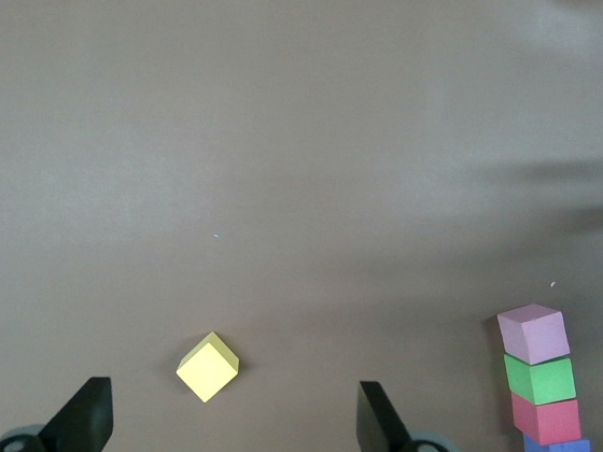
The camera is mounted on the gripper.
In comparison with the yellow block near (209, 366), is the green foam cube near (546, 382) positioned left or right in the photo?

right

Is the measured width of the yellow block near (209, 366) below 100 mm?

yes

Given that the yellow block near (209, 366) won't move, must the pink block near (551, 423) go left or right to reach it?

left

